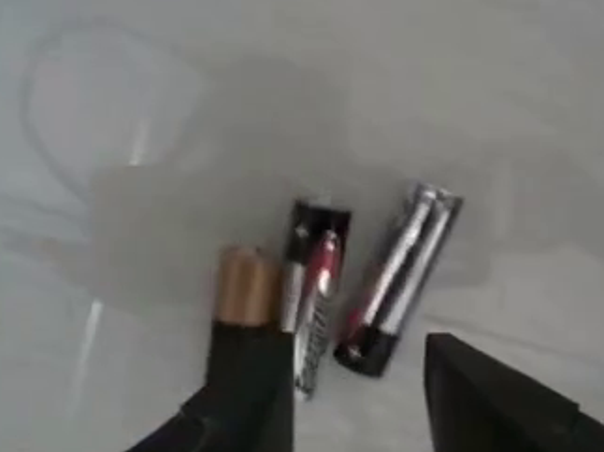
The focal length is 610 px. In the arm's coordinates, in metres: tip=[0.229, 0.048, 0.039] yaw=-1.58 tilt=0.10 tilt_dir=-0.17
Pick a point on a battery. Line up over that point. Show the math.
Battery: pixel (406, 256)
Spot straight below the gripper: (347, 278)
Gap right in the picture ≈ 0.015 m
Gap up in the picture ≈ 0.006 m
Picture right, in the arm's axes = (cos(yaw), sin(yaw)) = (cos(-1.58), sin(-1.58)) = (-0.009, -1.000)
Picture up, in the arm's axes = (-sin(yaw), cos(yaw)) = (1.000, -0.009)
Move = gap right · picture right + gap up · picture up = 0.015 · (-0.009, -1.000) + 0.006 · (1.000, -0.009) = (0.006, -0.015) m
Target = tip + move = (0.229, 0.048) + (0.006, -0.015) = (0.235, 0.033) m
Length of the move = √(0.006² + (-0.015)²) = 0.016 m
Lined up before moving (within 0.02 m)? 0.016 < 0.02, so yes
